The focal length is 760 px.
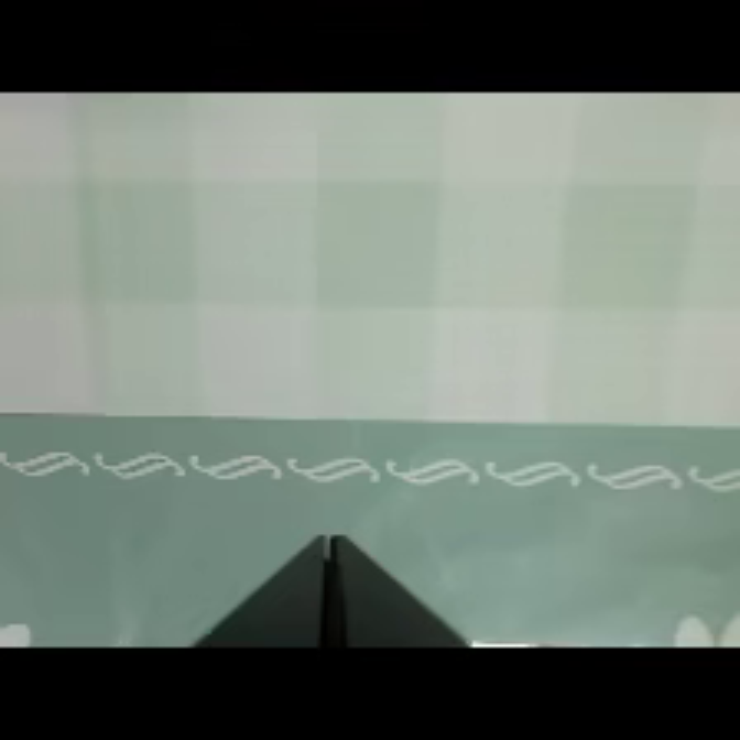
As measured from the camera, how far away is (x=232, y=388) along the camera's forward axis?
288mm

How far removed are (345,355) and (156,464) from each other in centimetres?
8.6

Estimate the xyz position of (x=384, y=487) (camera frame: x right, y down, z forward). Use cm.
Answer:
(2.5, 3.0, 29.7)

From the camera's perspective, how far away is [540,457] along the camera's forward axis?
0.954 feet

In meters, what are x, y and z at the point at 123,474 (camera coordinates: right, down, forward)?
(-0.078, 0.025, 0.300)

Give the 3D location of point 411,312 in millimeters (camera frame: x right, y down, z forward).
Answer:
(33, -36, 276)

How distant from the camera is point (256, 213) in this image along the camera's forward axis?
0.268 metres

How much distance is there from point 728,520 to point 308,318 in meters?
0.180

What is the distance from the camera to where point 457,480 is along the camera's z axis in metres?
0.295

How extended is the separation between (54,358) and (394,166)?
14.4 centimetres

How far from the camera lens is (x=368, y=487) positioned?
0.297m

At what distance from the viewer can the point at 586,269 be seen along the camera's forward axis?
0.270 m

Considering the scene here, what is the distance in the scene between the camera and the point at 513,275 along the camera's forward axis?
0.888 ft

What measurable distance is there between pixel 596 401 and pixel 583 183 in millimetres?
79

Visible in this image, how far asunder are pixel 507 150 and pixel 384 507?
0.139m

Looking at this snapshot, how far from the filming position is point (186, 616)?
12.53 inches

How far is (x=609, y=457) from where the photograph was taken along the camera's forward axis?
0.289 meters

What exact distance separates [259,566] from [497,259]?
0.152 m
